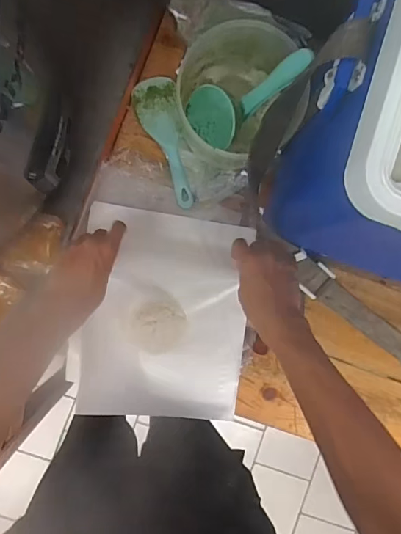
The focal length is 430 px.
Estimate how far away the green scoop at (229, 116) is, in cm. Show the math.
Endpoints: (305, 48), (209, 145)
Physical size ≈ 18.4 cm
Apparent size = √((305 - 209)² + (145 - 48)²) = 136 px
Depth = focal length · physical size / apparent size = 430 · 18.4 / 136 = 58.2 cm
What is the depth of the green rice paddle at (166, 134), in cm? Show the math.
Endpoints: (160, 76), (183, 209)
Physical size ≈ 20.1 cm
Apparent size = √((183 - 160)² + (209 - 76)²) = 135 px
Depth = focal length · physical size / apparent size = 430 · 20.1 / 135 = 64.0 cm
